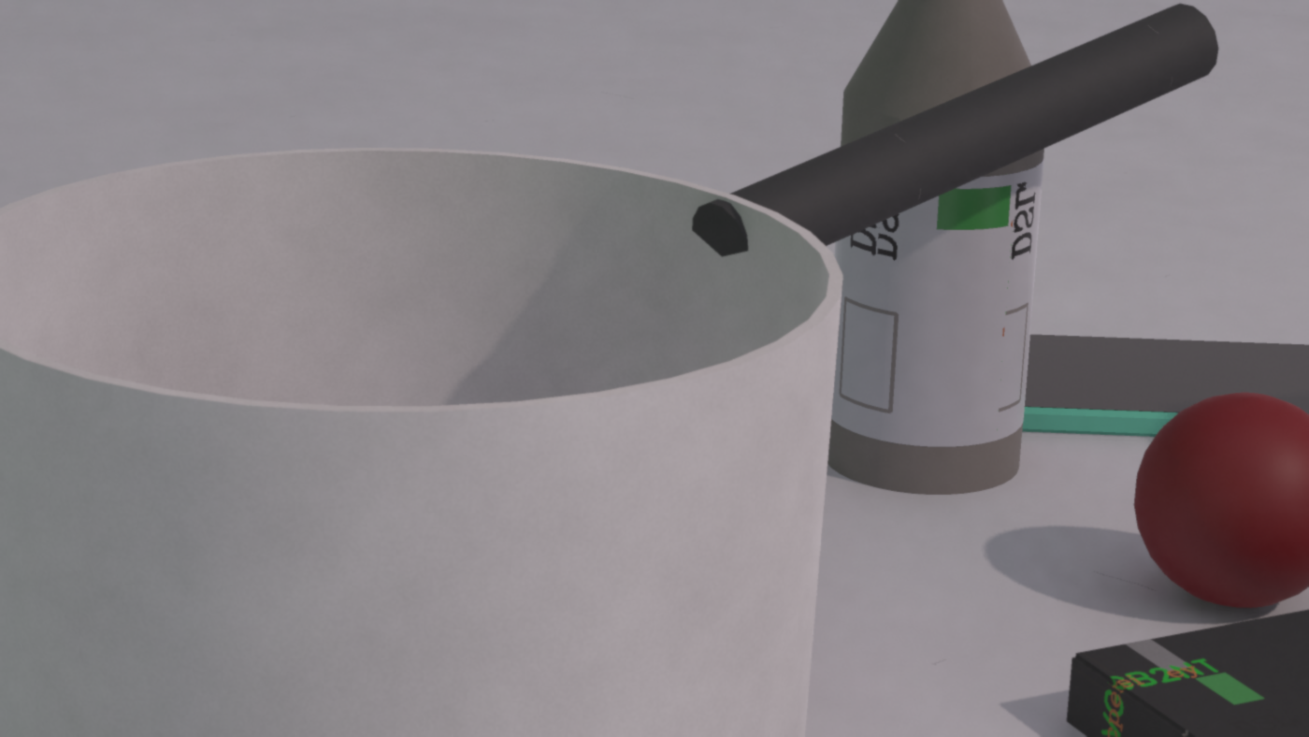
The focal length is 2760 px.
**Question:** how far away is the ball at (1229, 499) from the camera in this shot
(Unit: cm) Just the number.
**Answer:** 70.3

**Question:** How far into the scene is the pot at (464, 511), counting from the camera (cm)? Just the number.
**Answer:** 53.0

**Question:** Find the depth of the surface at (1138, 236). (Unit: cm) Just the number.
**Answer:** 107.4

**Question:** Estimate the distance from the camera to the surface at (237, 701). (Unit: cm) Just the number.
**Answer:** 54.4

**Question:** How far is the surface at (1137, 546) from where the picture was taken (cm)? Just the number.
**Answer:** 77.2

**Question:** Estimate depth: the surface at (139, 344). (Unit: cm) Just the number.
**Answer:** 69.0

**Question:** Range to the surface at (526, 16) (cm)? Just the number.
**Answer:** 143.5

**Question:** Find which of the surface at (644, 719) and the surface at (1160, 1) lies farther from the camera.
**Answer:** surface at (1160, 1)

